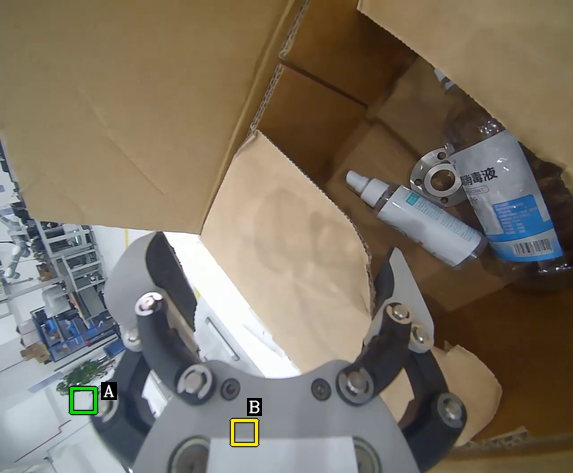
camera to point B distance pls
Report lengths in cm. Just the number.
5.5

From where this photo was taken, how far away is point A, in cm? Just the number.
523.4

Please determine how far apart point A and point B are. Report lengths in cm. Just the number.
858.6

